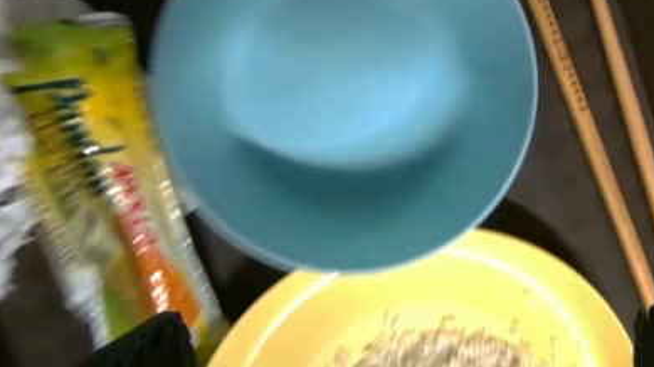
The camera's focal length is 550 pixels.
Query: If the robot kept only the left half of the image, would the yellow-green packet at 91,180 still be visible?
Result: Yes
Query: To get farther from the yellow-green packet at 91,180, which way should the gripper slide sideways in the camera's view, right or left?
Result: Right
